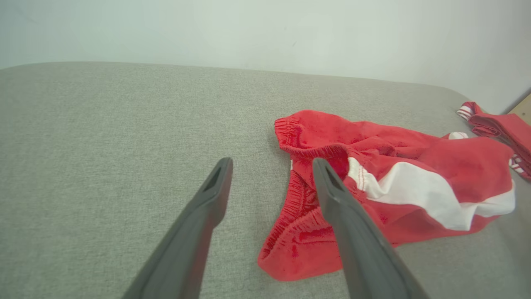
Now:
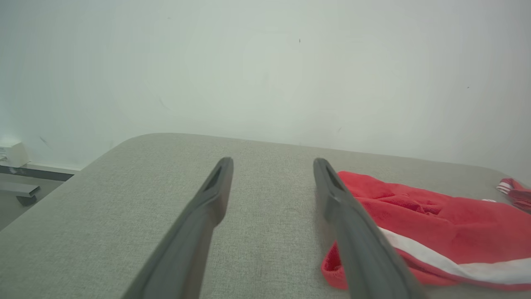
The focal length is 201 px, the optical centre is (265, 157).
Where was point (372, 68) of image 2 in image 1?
out of view
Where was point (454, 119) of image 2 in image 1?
[419, 30]
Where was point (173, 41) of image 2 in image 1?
out of view
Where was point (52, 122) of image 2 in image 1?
out of view
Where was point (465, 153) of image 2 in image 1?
[422, 71]
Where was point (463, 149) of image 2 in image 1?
[421, 67]
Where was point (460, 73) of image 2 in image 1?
out of view
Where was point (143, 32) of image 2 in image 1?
out of view
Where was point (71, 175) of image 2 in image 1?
out of view
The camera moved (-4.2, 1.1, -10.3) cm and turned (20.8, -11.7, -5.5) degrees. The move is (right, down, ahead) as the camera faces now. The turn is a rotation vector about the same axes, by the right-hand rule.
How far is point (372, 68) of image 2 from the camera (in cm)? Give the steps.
Same point in image 1: out of view, so can't triangulate
Estimated depth ~ 59.0 cm
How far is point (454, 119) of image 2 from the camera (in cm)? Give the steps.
Same point in image 1: (419, 30)
Lens distortion: too large to triangulate
Estimated depth ~ 65.6 cm
